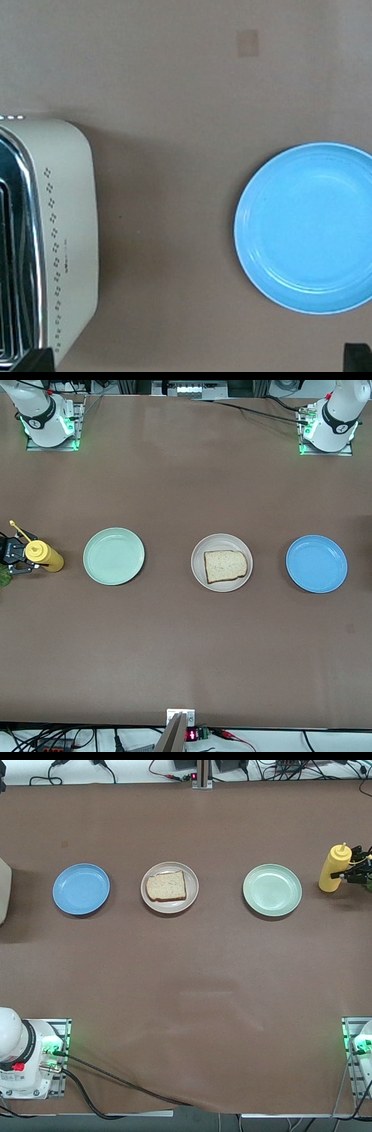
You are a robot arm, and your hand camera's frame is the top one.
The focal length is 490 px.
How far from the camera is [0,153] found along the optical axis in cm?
39.2

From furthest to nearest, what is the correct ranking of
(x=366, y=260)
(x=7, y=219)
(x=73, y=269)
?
(x=366, y=260) → (x=73, y=269) → (x=7, y=219)

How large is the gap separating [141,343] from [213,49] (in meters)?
0.358

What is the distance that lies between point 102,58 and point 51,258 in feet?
0.794

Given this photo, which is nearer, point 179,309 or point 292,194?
point 292,194

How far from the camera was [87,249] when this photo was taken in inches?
20.75

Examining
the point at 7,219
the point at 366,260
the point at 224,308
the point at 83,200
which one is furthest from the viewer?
the point at 224,308

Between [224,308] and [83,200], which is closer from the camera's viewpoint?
[83,200]

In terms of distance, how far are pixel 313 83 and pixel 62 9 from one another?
0.961 feet

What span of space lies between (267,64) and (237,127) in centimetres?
7.8

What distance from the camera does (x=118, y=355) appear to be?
0.606 metres

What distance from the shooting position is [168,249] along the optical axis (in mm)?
580

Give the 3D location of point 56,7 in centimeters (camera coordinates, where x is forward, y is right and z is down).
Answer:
(55.1, -14.4, -19.8)

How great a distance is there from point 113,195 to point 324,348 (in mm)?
313

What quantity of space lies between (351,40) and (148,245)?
33.0 cm

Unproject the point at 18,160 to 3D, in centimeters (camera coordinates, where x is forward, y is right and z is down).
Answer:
(39.3, -13.0, -2.0)

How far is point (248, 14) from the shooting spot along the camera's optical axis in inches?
20.93

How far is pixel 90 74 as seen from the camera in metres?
0.558

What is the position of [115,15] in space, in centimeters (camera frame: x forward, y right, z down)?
(54.6, -7.8, -19.0)

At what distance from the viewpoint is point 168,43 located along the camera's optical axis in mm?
545

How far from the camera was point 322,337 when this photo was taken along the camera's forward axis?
1.897ft

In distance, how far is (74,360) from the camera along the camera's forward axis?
2.008 ft

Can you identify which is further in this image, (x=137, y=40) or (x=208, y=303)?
(x=208, y=303)
